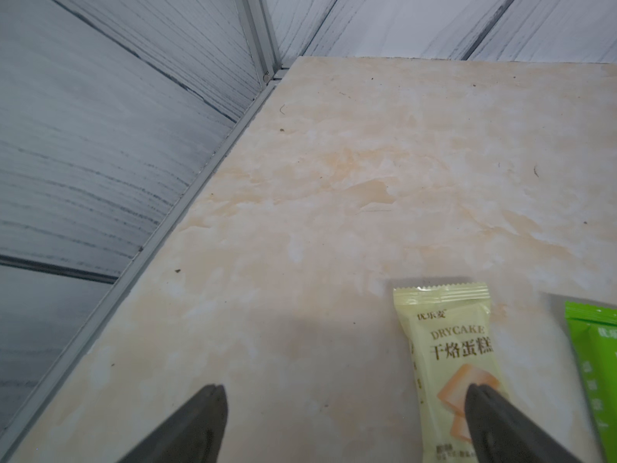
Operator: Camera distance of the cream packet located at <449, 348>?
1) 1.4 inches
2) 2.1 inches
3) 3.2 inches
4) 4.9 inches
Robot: 4
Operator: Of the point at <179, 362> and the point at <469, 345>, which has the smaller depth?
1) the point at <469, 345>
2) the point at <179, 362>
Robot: 1
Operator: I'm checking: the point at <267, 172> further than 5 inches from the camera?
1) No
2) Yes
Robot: 2
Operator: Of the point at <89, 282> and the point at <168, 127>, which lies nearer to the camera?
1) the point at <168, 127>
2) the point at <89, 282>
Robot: 2
